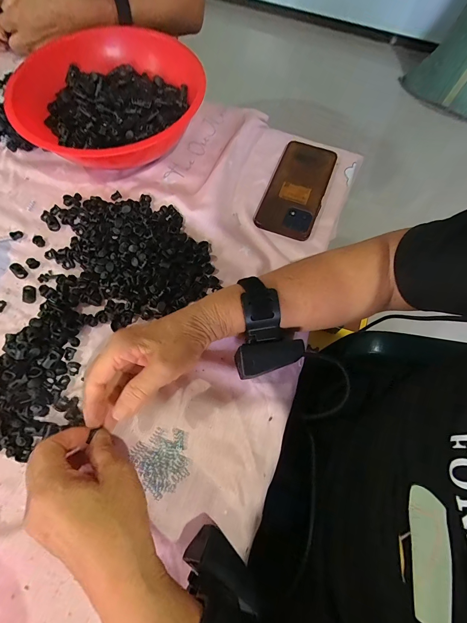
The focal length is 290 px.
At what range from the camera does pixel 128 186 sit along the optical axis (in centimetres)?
41.5

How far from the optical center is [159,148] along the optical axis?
1.243 ft

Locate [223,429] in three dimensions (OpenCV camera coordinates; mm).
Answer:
(-11, 121, 301)

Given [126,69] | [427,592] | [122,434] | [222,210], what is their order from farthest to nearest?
[126,69] > [222,210] > [122,434] > [427,592]

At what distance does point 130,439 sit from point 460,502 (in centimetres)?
27.4

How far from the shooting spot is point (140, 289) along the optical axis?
1.147 ft

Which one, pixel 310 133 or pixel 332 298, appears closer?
pixel 332 298

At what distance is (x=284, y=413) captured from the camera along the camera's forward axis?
1.045 ft

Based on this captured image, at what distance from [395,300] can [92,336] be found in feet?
1.119

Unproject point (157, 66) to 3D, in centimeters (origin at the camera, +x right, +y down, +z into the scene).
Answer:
(-11.2, -36.0, 43.2)

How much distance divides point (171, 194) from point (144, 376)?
269 mm

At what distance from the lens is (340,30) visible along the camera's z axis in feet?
5.212

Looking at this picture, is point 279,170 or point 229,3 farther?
point 229,3

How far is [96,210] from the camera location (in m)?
0.388

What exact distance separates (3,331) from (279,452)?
33.9cm

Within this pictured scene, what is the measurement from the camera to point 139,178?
1.369 ft

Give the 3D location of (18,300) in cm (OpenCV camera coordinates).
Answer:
(-25.8, -1.3, 35.4)

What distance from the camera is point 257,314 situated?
286 millimetres

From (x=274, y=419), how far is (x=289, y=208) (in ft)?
0.872

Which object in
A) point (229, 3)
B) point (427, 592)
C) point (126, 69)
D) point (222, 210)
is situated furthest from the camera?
point (229, 3)

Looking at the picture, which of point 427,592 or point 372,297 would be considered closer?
point 427,592

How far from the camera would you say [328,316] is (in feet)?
1.034

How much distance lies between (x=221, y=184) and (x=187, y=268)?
5.33 inches
